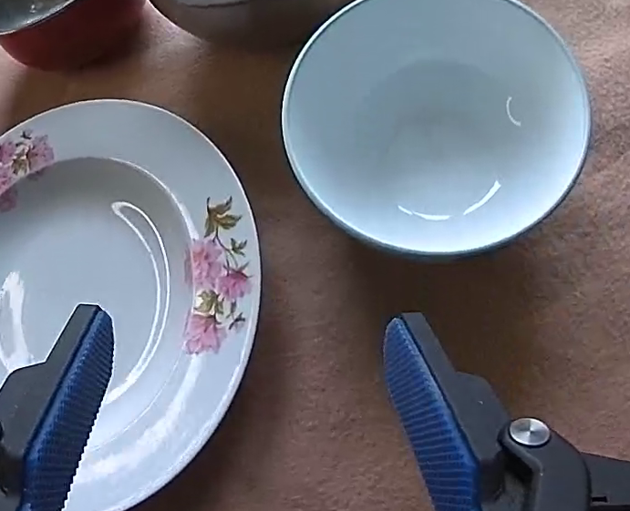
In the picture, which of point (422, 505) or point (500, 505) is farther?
point (422, 505)

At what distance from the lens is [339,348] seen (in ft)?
0.723

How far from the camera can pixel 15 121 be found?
30.3 centimetres

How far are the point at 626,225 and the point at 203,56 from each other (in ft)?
0.756

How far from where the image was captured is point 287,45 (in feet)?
0.910

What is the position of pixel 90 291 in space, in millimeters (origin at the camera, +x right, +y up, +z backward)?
(-102, -19, -244)

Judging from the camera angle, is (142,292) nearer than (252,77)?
Yes

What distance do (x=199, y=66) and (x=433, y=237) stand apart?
16.9 centimetres

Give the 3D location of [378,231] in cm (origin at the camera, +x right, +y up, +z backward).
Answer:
(2.2, 0.8, -19.0)

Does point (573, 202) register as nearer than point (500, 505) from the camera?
No

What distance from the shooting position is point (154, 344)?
224mm

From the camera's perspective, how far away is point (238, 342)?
20.2cm

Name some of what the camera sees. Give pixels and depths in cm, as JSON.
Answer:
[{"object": "pink-flowered plate", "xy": [81, 246], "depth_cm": 25.3}]

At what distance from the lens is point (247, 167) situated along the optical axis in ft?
0.844

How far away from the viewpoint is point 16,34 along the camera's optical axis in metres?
0.252

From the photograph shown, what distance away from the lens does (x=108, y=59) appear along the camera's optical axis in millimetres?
305

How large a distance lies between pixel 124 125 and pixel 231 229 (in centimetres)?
8.3

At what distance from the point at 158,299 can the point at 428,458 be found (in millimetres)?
163
